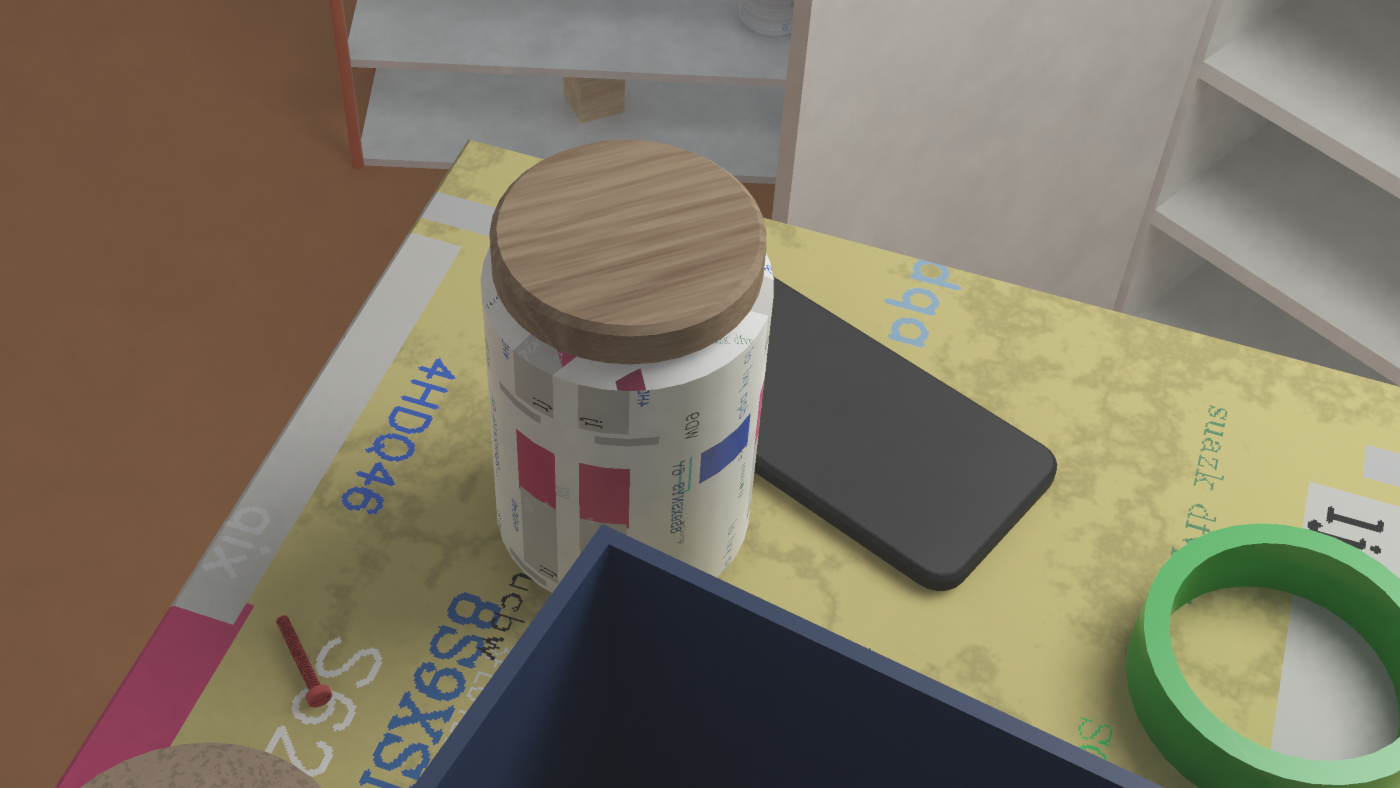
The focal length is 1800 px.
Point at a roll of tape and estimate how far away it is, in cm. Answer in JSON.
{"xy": [1275, 568], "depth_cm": 57.1}
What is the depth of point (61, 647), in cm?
157.8
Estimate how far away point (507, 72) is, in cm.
188.7
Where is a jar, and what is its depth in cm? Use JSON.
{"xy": [625, 354], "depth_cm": 47.0}
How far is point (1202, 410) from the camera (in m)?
0.63
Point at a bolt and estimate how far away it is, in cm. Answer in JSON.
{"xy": [304, 666], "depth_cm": 53.9}
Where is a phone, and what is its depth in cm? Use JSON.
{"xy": [889, 447], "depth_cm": 60.0}
